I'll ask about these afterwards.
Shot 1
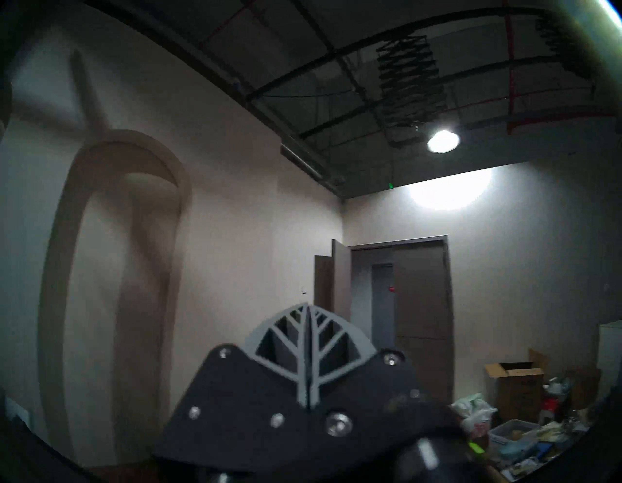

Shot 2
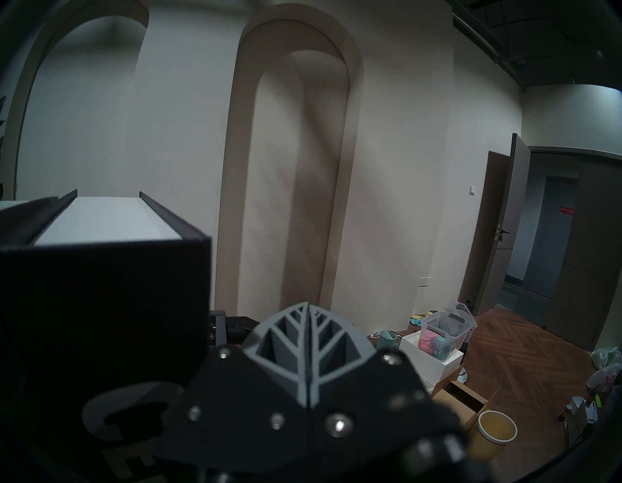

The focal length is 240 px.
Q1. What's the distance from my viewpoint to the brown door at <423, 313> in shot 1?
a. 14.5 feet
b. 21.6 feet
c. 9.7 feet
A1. c

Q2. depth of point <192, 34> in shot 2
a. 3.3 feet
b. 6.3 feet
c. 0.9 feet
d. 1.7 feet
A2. a

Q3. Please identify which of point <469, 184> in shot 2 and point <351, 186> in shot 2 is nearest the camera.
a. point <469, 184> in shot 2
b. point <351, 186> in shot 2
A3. b

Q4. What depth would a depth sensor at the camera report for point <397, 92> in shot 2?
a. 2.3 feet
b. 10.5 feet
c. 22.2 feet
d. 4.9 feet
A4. d

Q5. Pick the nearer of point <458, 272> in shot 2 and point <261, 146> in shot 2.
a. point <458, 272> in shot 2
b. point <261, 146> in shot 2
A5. b

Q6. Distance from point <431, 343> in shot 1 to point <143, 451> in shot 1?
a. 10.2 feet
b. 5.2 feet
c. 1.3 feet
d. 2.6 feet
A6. a

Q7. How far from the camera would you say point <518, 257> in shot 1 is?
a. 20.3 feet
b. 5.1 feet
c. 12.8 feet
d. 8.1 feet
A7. d

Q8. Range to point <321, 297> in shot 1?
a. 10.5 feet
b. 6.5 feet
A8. a

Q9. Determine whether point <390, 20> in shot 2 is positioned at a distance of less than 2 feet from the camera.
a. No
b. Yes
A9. a

